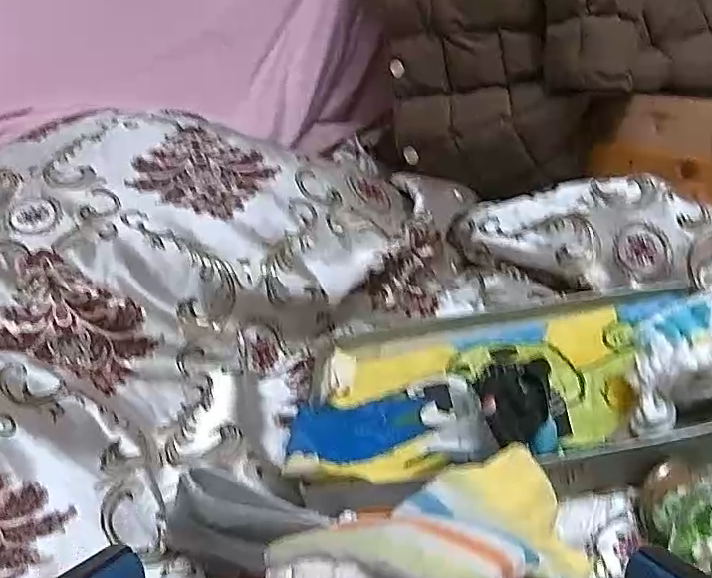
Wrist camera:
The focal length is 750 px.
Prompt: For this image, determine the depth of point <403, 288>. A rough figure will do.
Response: 84 centimetres

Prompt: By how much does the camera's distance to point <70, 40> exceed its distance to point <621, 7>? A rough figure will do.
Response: 19 centimetres

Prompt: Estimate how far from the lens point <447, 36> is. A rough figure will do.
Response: 105 centimetres

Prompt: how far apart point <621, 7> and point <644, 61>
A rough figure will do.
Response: 8 centimetres

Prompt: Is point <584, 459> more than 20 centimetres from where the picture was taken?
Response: yes

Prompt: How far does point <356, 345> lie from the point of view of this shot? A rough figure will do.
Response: 71 centimetres

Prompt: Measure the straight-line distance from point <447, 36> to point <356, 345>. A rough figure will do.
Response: 56 centimetres

